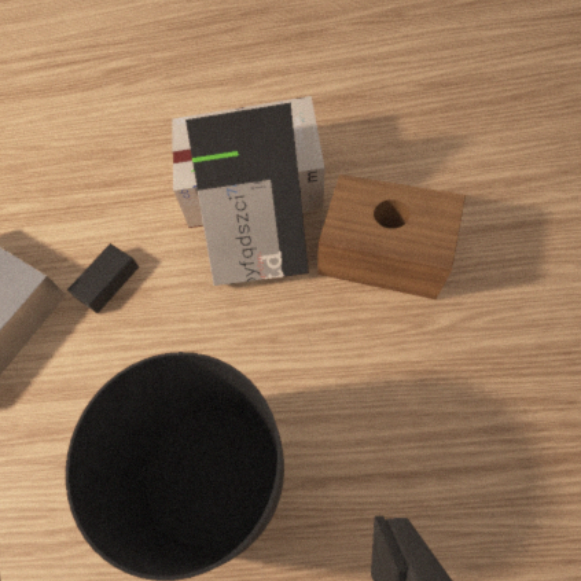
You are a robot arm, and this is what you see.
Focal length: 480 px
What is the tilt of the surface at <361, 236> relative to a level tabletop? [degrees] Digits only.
0
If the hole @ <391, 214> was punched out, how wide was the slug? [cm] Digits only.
2
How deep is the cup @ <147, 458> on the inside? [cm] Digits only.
8
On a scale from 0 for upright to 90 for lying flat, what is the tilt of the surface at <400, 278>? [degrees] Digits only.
0
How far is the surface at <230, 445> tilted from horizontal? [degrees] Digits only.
0
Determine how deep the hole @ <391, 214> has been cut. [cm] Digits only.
3
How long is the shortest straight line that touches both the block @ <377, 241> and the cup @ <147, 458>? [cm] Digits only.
10
